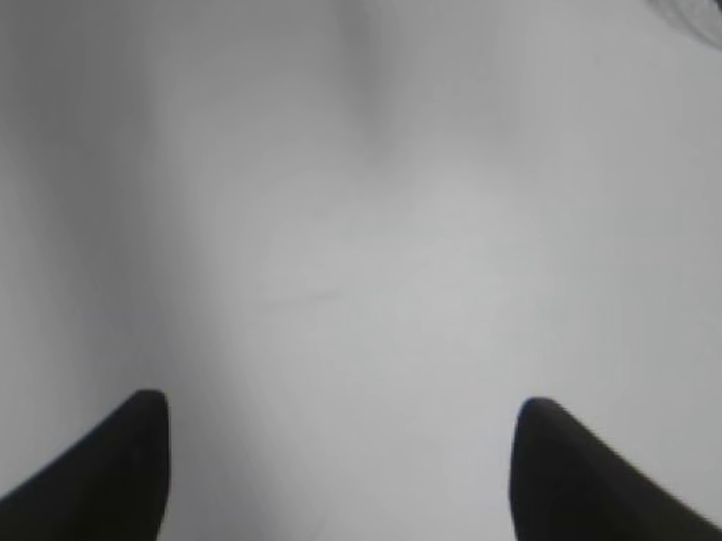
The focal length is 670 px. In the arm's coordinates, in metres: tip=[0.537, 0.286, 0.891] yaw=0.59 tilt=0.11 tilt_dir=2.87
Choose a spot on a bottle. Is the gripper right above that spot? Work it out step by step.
Bottle: at (710, 11)
Spot straight below the gripper: (365, 256)
Error right in the image ≈ 0.088 m
Error up in the image ≈ 0.076 m
Image right, in the arm's axes = (cos(yaw), sin(yaw)) = (cos(0.59), sin(0.59)) = (0.831, 0.556)
Image up, in the arm's axes = (-sin(yaw), cos(yaw)) = (-0.556, 0.831)
Move = error right × image right + error up × image up = 0.088 × (0.831, 0.556) + 0.076 × (-0.556, 0.831) = (0.031, 0.112) m
Target = tip + move = (0.537, 0.286) + (0.031, 0.112) = (0.568, 0.398) m
Distance to move = √(0.031² + 0.112²) = 0.116 m
Lined up (within 0.02 m)? 0.116 ≥ 0.02, so no
